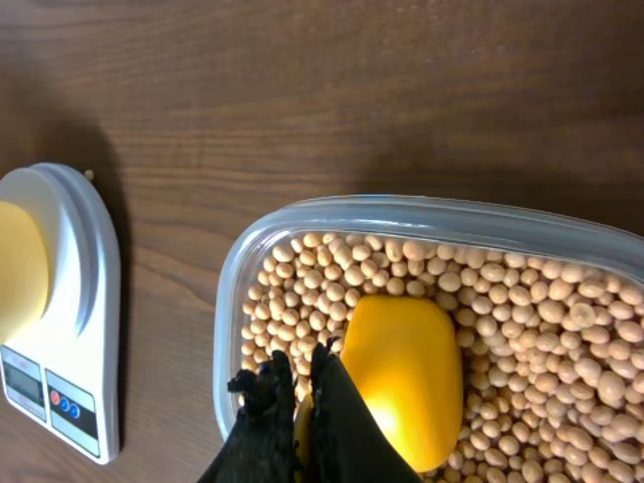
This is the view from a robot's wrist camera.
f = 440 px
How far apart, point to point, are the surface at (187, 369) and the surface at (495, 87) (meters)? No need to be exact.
approx 0.24 m
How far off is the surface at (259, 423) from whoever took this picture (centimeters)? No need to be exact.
It's roughly 7 cm from the lens.
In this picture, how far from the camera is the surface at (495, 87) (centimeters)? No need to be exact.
I'd say 19 cm.
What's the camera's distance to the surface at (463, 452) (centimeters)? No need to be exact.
Looks like 16 cm.
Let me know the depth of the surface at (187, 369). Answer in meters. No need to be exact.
Around 0.29 m.
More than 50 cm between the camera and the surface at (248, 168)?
No
